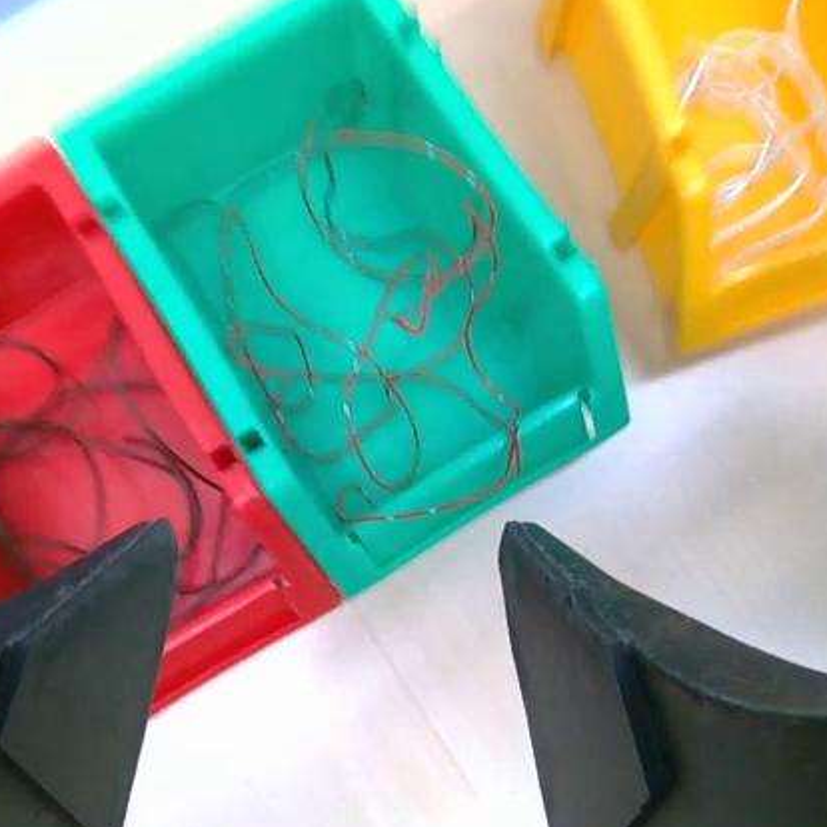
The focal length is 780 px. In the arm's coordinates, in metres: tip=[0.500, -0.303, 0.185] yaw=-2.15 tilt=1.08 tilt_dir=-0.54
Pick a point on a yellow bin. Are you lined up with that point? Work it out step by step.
Yellow bin: pixel (630, 20)
Where the gripper would land, going straight down: (376, 564)
Gap right in the picture ≈ 0.085 m
Gap up in the picture ≈ 0.169 m
Picture right, in the arm's axes = (cos(yaw), sin(yaw)) = (cos(-2.15), sin(-2.15)) = (-0.547, -0.837)
Picture up, in the arm's axes = (-sin(yaw), cos(yaw)) = (0.837, -0.547)
Move = gap right · picture right + gap up · picture up = 0.085 · (-0.547, -0.837) + 0.169 · (0.837, -0.547) = (0.095, -0.164) m
Goal = tip + move = (0.500, -0.303) + (0.095, -0.164) = (0.595, -0.467) m
Length of the move = √(0.095² + (-0.164)²) = 0.190 m
Lined up (within 0.02 m)? 0.190 ≥ 0.02, so no
